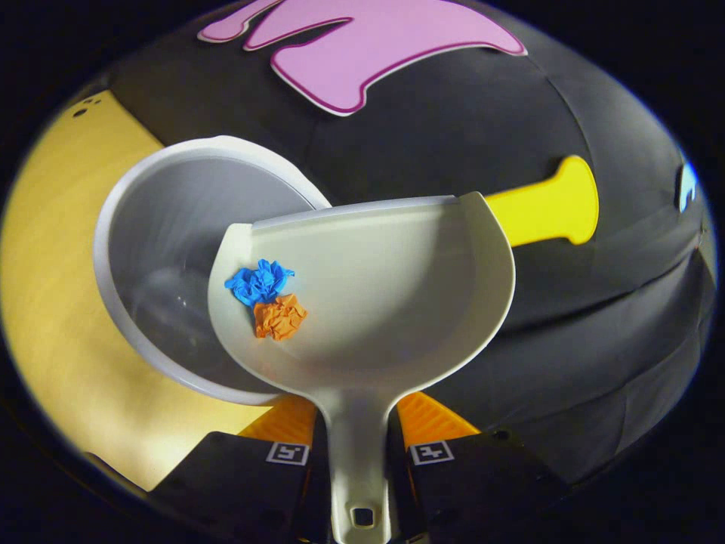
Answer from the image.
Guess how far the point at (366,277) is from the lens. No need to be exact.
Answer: approximately 15 cm
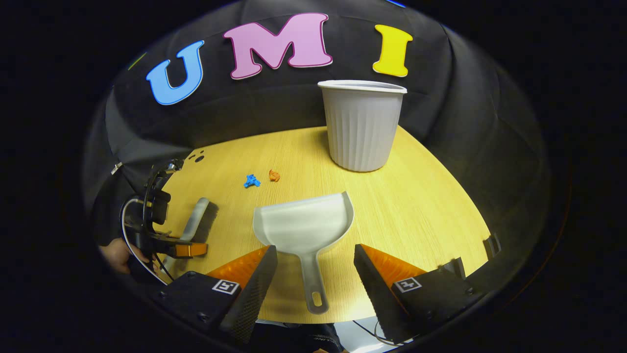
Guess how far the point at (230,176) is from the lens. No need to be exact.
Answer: approximately 45 cm
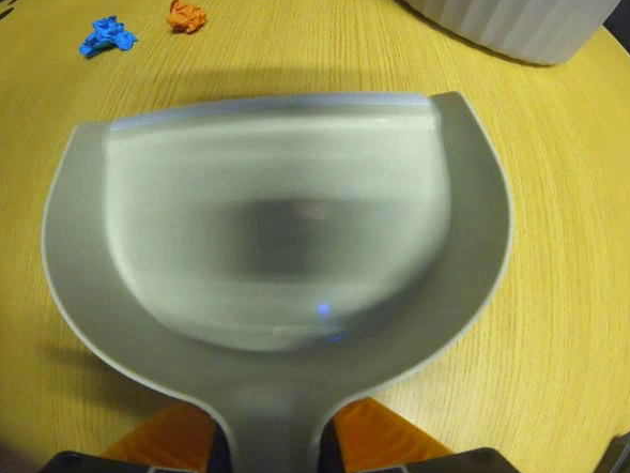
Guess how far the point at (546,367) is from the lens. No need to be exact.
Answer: approximately 13 cm
